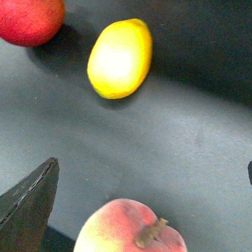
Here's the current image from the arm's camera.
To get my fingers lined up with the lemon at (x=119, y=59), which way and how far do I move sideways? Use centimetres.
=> Left by 2.0 cm
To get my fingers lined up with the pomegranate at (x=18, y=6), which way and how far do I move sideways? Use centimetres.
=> Left by 11.2 cm
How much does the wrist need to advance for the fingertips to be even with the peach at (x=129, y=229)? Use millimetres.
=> Roughly 19 mm
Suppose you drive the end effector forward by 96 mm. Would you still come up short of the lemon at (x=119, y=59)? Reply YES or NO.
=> YES
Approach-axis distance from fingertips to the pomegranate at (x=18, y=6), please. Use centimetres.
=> Roughly 15.5 cm
